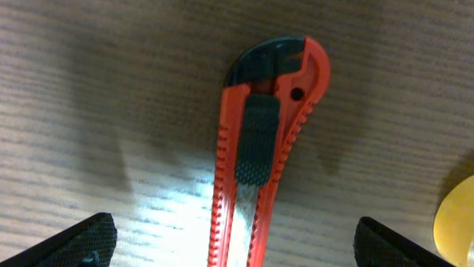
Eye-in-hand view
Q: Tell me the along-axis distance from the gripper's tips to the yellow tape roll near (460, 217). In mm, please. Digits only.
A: 15
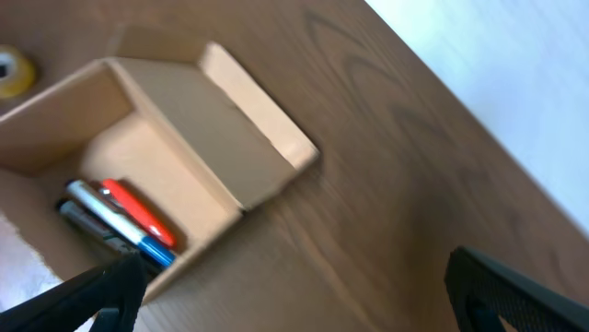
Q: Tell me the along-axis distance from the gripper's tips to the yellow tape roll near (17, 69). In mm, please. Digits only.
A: 277
